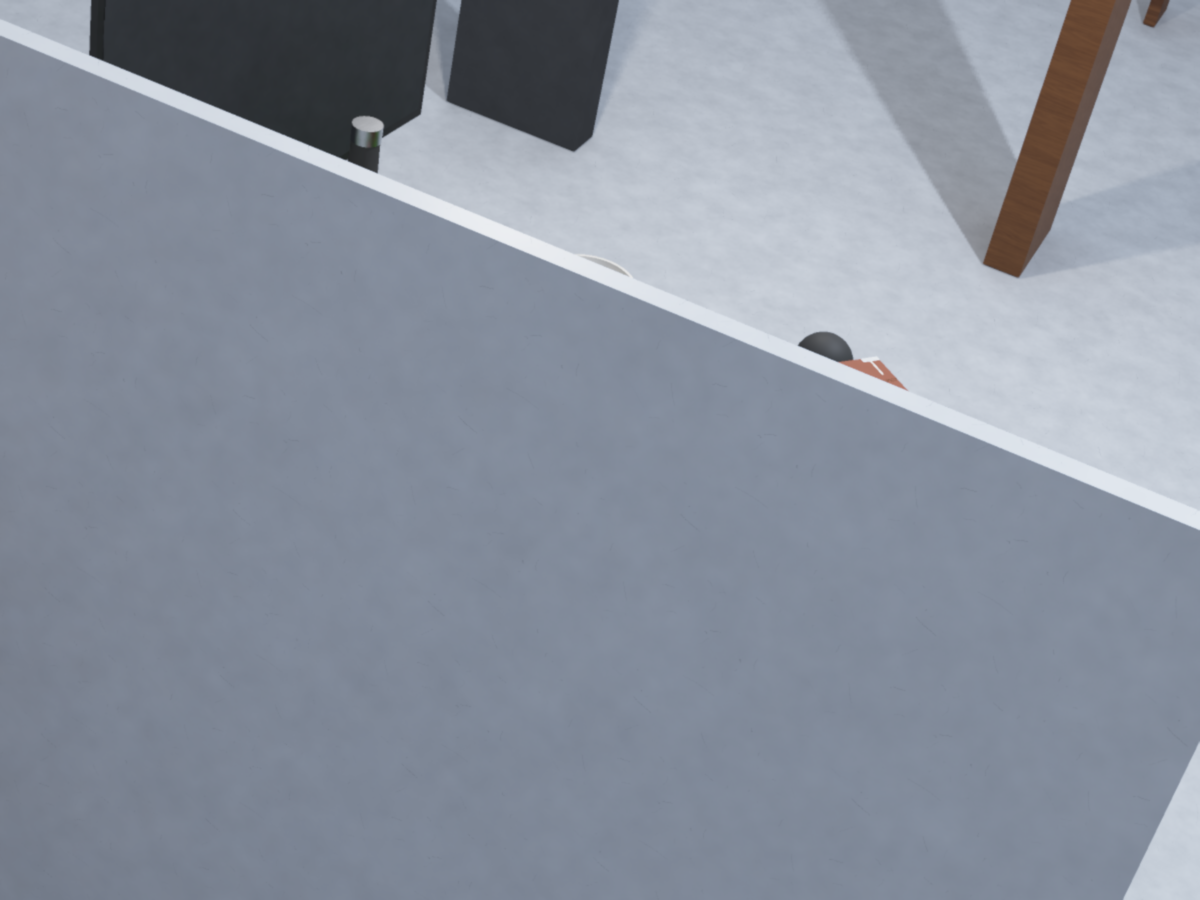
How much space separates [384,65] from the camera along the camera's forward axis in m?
2.327

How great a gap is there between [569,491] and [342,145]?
3.054 feet

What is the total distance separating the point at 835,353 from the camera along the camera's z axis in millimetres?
2280

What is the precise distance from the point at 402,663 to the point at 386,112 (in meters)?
0.903

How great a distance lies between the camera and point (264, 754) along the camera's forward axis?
1.798 metres

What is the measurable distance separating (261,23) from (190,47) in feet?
0.370

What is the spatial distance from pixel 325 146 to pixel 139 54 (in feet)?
1.308

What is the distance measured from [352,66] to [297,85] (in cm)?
10.3

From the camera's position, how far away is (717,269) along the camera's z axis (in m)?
3.916

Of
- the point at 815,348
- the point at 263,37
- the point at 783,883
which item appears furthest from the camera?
the point at 815,348

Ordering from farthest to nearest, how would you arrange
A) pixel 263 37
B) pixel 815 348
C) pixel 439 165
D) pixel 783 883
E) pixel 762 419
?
pixel 439 165 > pixel 815 348 > pixel 263 37 > pixel 783 883 > pixel 762 419

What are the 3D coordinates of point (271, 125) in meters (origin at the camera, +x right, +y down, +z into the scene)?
(-0.339, -0.334, 2.168)

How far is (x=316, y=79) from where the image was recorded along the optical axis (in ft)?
7.247

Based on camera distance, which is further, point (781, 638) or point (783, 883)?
point (783, 883)

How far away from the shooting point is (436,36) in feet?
14.680

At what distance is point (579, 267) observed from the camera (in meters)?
1.416

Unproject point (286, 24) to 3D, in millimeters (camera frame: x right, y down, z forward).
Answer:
(-314, -427, 2109)

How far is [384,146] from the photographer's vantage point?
4063 mm

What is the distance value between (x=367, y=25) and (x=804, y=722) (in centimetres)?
106.3

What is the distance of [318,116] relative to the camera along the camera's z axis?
7.369 ft

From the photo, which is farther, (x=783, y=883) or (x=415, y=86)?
(x=415, y=86)

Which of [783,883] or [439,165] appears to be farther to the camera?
[439,165]

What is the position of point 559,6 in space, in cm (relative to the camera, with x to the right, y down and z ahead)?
(-7.8, -84.9, 402.7)
